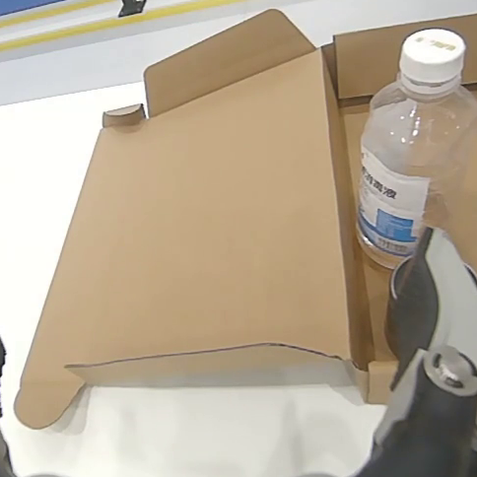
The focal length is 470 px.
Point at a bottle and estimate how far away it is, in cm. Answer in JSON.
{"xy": [415, 156], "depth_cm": 26.3}
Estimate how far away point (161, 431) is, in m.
0.342
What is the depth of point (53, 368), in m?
0.382
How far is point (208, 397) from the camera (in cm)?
34.6
